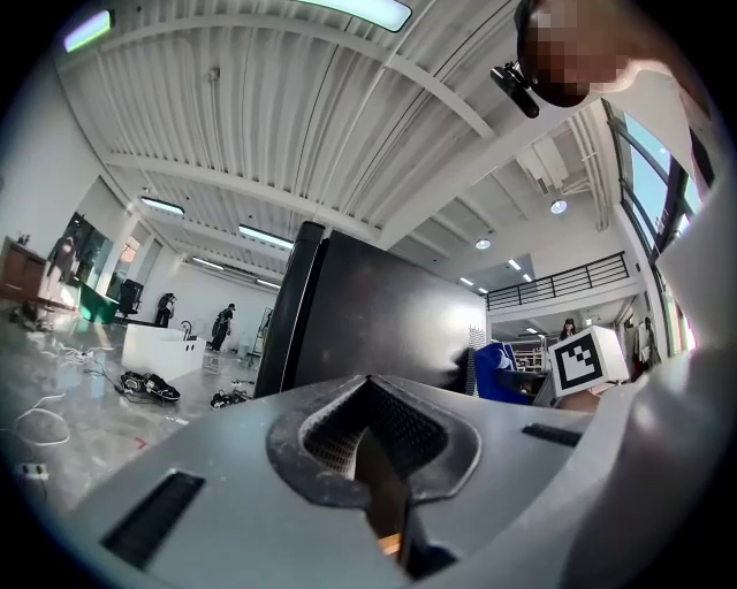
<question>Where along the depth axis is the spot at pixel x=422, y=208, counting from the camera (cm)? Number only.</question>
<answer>188.1</answer>
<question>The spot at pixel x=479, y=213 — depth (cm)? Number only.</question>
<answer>363.7</answer>
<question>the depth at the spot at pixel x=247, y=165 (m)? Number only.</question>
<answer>1.682</answer>
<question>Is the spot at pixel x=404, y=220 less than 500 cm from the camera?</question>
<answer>Yes</answer>
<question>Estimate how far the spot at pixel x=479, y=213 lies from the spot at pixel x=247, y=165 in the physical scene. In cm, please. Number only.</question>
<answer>473.9</answer>
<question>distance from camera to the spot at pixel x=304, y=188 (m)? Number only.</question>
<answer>2.070</answer>
